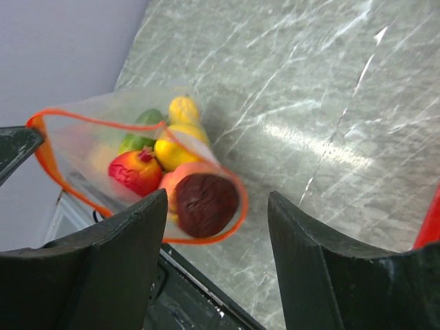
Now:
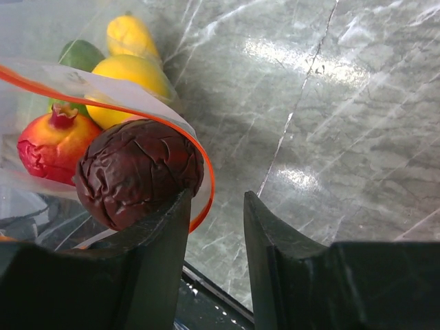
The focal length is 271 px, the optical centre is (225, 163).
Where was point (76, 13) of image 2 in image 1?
[159, 93]
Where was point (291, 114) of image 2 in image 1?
[311, 178]
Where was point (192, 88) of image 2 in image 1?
[241, 154]
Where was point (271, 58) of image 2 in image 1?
[300, 141]
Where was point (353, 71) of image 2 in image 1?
[353, 155]
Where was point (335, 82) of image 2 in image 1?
[342, 160]
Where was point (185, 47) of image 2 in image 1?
[240, 126]
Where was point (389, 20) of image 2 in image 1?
[374, 128]
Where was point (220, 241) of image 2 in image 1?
[249, 269]
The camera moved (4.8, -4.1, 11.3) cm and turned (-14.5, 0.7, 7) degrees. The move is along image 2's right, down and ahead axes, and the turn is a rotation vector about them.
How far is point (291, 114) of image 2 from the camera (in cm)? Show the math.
Same point in image 1: (311, 178)
Lens distortion: small
With the camera's turn undone = (311, 178) rotated by (14.5, -0.7, -7) degrees = (306, 98)
Parallax in y = 98 - 114 = -16 px
Pixels from centre = 98 - 163 = -65 px
Depth = (focal length * move down - pixels from centre * move ahead) / parallax = (271 * (-4.1) - (-65) * 11.3) / (-16) = (-1111.1 - (-734.5)) / (-16) = -376.6 / (-16) = 23.5 cm
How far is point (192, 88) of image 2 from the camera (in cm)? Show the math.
Same point in image 1: (241, 154)
Lens distortion: small
With the camera's turn undone = (241, 154) rotated by (14.5, -0.7, -7) degrees = (233, 82)
Parallax in x = 233 - 192 = 41 px
Pixels from centre = 233 - 225 = 8 px
Depth = (focal length * move right - pixels from centre * move ahead) / parallax = (271 * 4.8 - 8 * 11.3) / 41 = (1300.8 - 90.4) / 41 = 1210.4 / 41 = 29.5 cm
